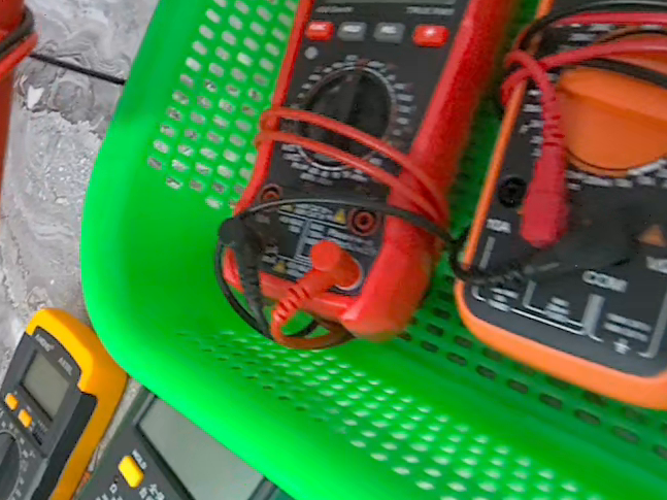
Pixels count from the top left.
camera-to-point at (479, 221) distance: 25.5 cm
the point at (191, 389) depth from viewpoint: 22.6 cm
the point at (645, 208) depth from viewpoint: 22.6 cm
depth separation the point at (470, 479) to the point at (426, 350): 7.8 cm
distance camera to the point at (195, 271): 28.6 cm
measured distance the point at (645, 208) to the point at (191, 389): 14.7 cm
